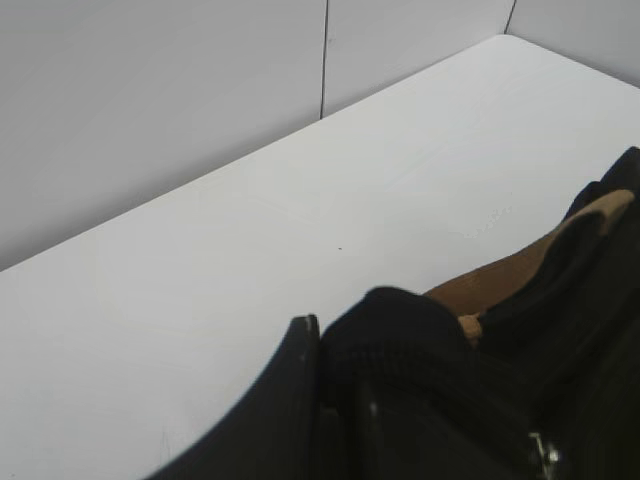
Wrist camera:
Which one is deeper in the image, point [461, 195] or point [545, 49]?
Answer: point [545, 49]
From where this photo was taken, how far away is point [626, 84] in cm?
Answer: 68.0 cm
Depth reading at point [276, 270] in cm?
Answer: 42.7 cm
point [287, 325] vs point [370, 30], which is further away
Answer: point [370, 30]
